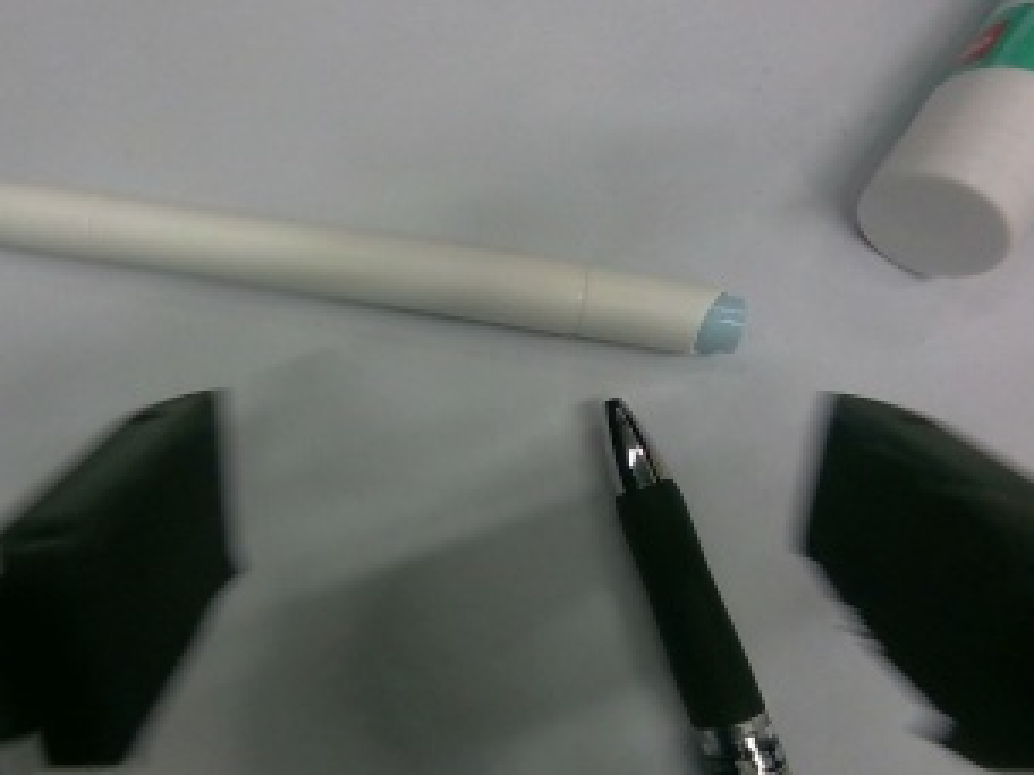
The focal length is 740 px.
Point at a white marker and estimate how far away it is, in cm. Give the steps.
Location: (457, 280)
Opposite edges: (345, 297), (355, 233)
Apparent span = sqrt((355 - 345)**2 + (297 - 233)**2) = 65 px
Physical span ~ 1.2 cm
Distance = focal length * physical span / apparent span = 740 * 1.2 / 65 = 13.7 cm
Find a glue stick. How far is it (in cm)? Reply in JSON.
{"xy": [981, 158], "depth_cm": 11.8}
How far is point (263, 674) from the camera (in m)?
0.13
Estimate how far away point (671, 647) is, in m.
0.12
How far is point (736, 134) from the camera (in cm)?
14.9
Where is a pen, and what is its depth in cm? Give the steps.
Location: (743, 752)
Opposite edges: (657, 624), (721, 602)
Apparent span = sqrt((721 - 657)**2 + (624 - 602)**2) = 68 px
Physical span ~ 1.1 cm
Distance = focal length * physical span / apparent span = 740 * 1.1 / 68 = 12.0 cm
